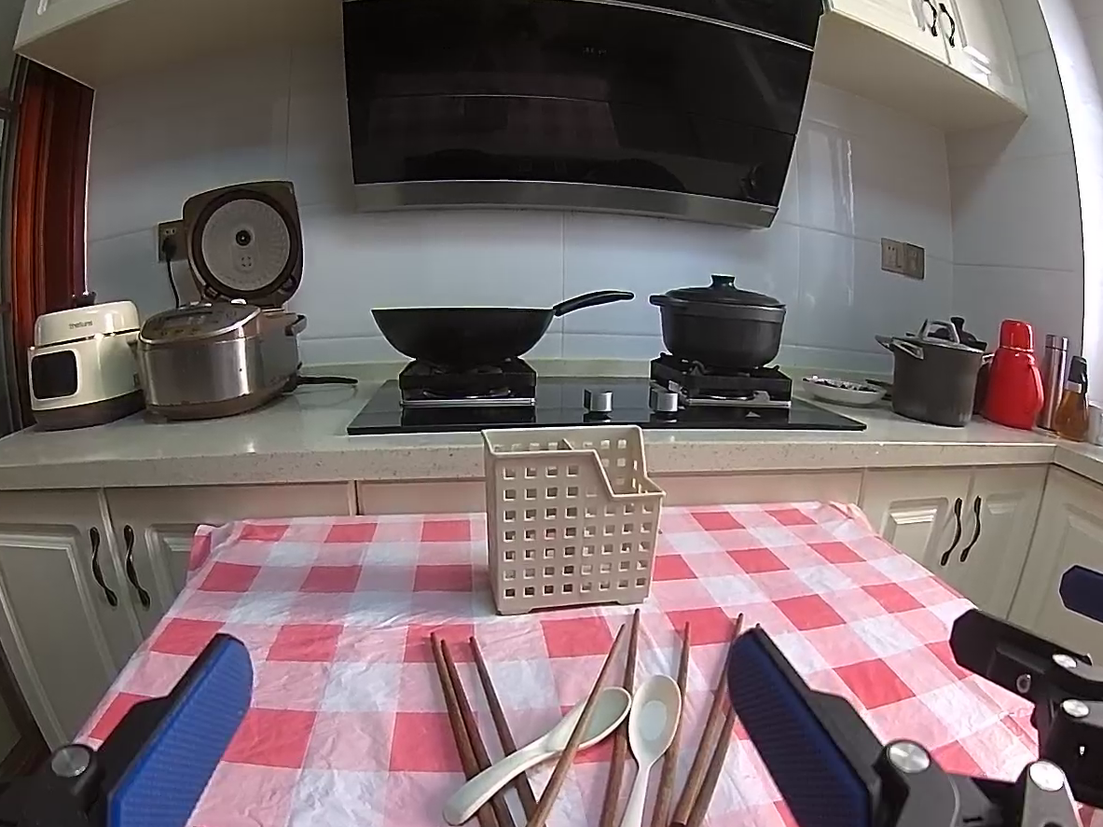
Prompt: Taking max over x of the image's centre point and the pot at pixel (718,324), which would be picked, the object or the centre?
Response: The object.

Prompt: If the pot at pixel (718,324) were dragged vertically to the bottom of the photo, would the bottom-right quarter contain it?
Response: Yes.

